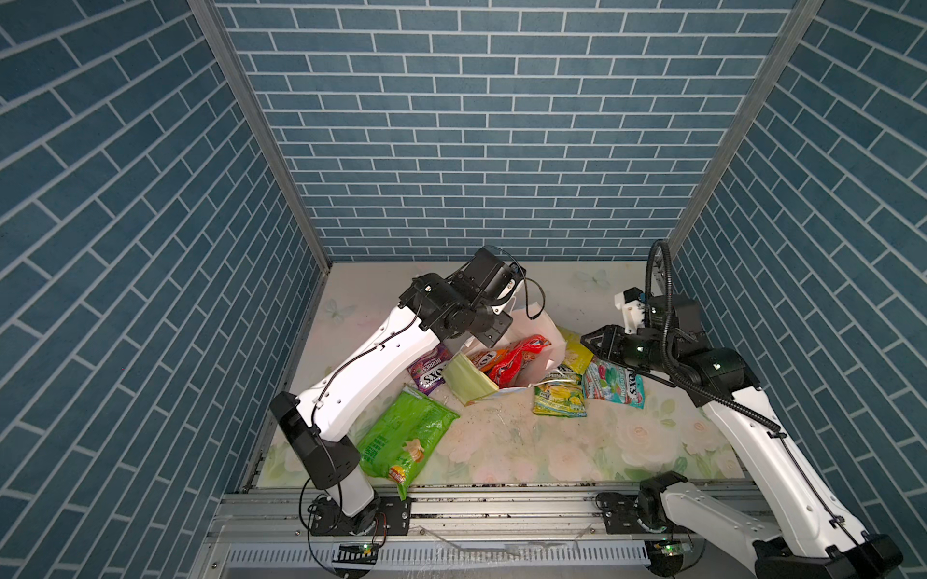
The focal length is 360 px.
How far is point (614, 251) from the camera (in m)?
1.239
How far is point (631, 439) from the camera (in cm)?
86.4
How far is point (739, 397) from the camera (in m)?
0.460
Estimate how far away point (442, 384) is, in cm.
93.2
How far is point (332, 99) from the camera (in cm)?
85.4
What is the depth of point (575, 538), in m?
0.730
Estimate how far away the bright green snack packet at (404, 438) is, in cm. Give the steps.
Opposite edges: (375, 417), (434, 460)
True size ≈ 17.3 cm
Size in pixels = √((434 - 375)² + (460 - 417)²) = 73 px
Depth = focal length · true size / size in pixels = 360 · 17.3 / 73 = 85.3 cm
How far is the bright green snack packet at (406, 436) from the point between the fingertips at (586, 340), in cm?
46.6
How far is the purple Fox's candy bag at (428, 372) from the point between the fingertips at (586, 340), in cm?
43.2
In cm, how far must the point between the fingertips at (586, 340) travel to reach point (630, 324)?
10.5
